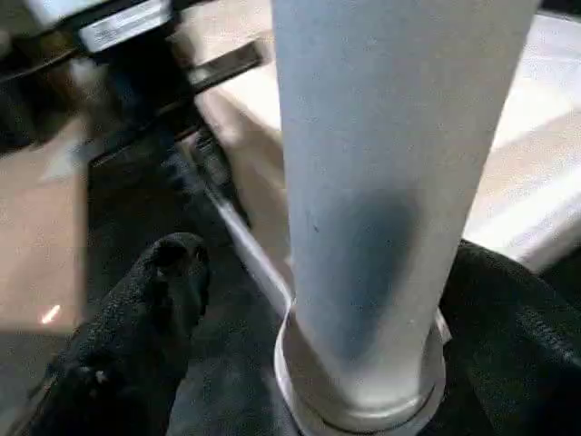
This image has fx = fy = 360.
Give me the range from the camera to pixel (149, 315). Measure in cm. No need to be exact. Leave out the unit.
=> 7
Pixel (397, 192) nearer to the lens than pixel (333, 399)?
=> yes
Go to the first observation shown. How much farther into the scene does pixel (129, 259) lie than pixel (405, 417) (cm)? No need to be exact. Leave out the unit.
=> 12
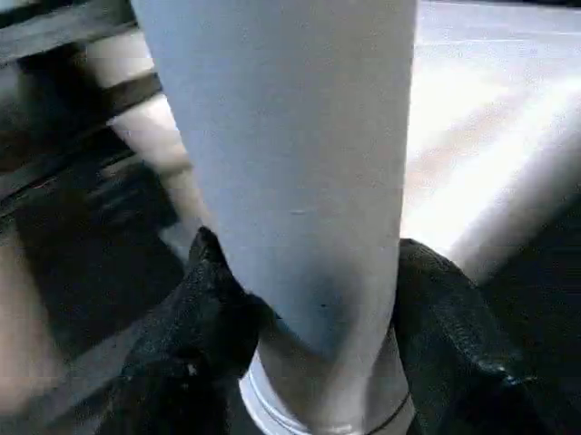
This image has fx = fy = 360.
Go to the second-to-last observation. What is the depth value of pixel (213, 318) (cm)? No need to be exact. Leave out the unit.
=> 19
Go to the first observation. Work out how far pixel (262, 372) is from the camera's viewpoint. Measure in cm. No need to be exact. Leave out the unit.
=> 16
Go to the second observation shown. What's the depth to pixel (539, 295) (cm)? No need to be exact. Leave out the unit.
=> 18
